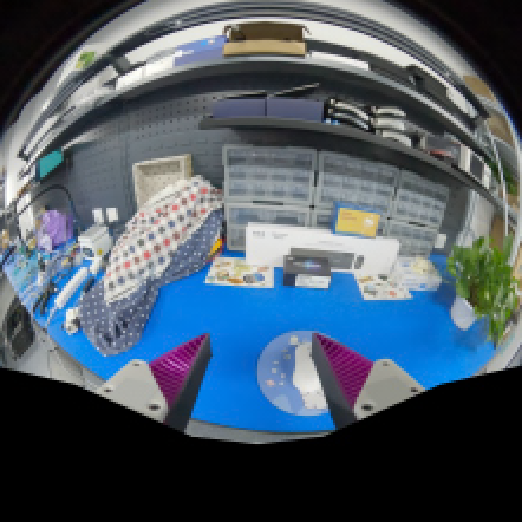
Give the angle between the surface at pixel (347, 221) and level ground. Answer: 89 degrees
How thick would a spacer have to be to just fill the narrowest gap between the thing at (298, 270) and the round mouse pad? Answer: 16.5 cm
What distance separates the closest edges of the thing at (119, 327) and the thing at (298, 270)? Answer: 22.8 cm
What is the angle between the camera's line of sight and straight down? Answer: 56 degrees
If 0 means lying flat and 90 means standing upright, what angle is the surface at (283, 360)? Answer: 1 degree
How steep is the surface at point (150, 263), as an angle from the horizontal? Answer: 88 degrees
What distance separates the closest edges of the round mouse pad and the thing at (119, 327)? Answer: 27.6 cm
